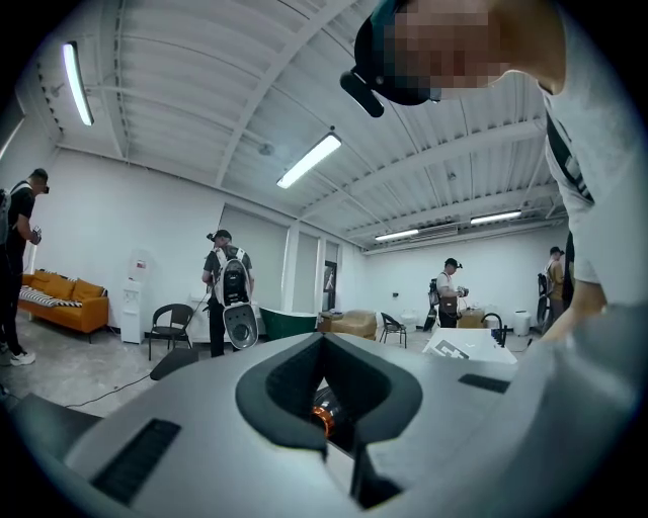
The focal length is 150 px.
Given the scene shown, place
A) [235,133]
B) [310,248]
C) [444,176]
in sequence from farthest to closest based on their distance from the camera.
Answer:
[310,248] > [444,176] > [235,133]

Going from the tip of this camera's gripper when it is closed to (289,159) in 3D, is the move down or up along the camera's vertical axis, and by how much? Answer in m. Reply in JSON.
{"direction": "up", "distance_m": 1.315}

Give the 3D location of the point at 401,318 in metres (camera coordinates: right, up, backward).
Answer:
(2.245, -1.764, -3.994)

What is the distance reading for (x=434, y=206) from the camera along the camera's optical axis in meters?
2.843

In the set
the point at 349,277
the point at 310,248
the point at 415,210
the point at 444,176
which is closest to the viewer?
the point at 444,176

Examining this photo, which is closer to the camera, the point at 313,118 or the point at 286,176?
the point at 313,118

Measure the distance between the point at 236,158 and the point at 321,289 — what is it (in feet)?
11.625

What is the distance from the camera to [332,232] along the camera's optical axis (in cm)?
433.9

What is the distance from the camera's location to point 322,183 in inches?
103.30

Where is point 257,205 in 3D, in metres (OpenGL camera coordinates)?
(-1.438, 1.125, -3.079)

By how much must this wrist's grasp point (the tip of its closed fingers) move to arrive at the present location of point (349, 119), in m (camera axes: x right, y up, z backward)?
(0.286, 1.624, -1.271)

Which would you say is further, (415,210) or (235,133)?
(415,210)

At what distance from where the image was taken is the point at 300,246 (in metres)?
3.939

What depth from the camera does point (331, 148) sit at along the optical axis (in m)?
1.481

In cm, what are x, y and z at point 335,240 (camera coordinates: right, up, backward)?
(36.6, 54.3, -475.8)

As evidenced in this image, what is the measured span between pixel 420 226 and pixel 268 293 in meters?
4.170

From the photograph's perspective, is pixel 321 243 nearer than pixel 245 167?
No

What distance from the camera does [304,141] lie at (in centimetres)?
171.8

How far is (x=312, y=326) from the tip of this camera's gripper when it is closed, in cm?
329.1

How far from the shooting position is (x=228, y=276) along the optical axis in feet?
4.327

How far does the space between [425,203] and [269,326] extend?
13.091 ft

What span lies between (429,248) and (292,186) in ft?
12.986

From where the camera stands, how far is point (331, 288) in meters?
4.790

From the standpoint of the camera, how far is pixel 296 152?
6.262 ft

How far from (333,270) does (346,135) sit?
3.812 metres

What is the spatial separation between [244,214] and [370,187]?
2529 mm

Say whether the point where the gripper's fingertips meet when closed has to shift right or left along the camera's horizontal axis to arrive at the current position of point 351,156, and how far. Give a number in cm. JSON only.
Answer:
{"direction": "right", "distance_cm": 39.2}
